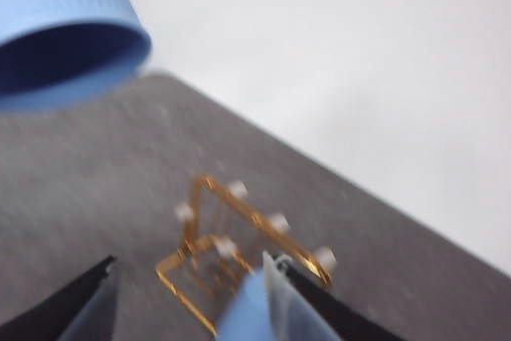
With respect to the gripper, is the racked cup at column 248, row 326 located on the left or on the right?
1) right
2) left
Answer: 1
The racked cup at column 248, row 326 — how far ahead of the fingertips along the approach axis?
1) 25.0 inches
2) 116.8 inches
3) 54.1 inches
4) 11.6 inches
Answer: 4
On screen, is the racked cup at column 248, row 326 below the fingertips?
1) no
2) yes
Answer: 2
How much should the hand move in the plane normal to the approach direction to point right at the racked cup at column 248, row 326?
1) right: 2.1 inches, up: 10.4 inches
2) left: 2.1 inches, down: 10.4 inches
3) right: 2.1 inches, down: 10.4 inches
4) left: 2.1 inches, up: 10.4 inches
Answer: 3
